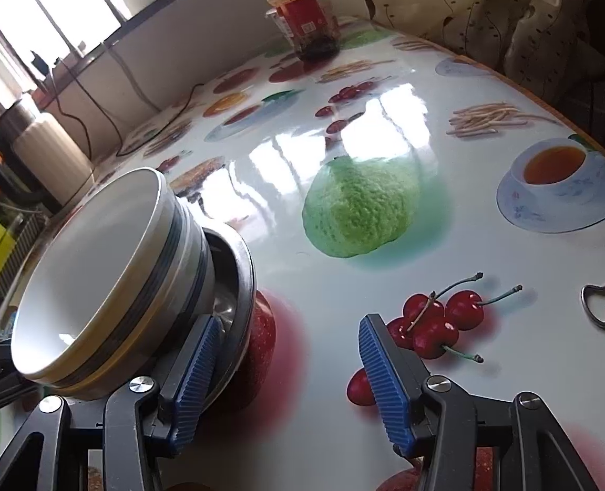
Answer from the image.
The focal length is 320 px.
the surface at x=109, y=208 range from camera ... 15 cm.
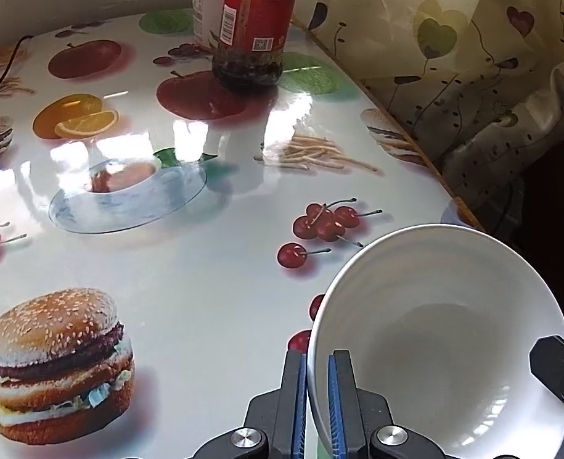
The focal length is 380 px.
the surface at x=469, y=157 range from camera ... 46 cm.
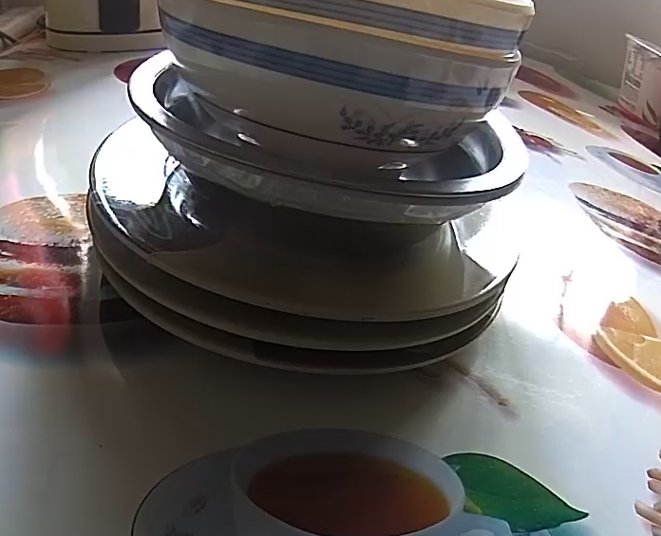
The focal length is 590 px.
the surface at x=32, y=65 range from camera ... 38 cm.
